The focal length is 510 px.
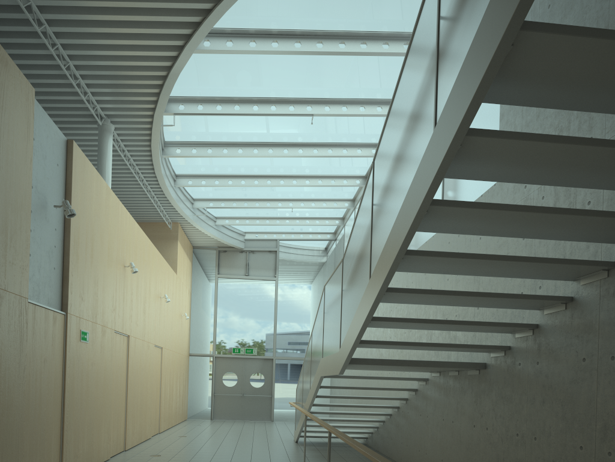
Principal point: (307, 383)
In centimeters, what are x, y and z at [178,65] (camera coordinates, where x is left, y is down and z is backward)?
(164, -405, -650)

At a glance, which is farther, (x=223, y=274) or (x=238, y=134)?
(x=223, y=274)

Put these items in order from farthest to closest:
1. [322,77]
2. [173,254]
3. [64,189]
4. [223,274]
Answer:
[223,274] > [173,254] > [322,77] > [64,189]

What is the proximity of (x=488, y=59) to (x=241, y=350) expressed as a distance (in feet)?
49.8

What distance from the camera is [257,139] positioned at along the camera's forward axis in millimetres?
9918

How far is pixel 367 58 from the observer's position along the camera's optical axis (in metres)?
7.40

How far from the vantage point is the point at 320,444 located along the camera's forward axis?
35.8 ft

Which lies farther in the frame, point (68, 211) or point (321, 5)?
point (321, 5)

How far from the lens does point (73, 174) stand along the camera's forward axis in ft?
20.1

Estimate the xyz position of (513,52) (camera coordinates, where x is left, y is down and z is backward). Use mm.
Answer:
(-812, -1306, -2015)

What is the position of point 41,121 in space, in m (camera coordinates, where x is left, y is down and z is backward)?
(2.80, -2.76, -5.37)

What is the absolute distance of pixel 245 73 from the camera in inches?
302

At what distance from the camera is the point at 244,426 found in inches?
579

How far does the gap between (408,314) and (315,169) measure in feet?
17.0

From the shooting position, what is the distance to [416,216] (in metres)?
2.86

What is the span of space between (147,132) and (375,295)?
6576mm

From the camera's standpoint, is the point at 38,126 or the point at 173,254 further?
the point at 173,254

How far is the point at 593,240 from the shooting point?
3404 mm

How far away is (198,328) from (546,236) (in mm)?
14426

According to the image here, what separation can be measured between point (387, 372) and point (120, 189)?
7006 millimetres

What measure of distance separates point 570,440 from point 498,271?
1423 mm

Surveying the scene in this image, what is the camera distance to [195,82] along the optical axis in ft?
25.7

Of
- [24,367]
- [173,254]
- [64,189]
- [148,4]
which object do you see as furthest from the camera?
[173,254]
